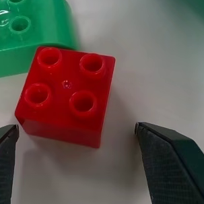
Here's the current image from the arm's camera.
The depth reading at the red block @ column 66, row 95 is 9.4 centimeters.
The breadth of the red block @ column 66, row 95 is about 3.0 centimeters.
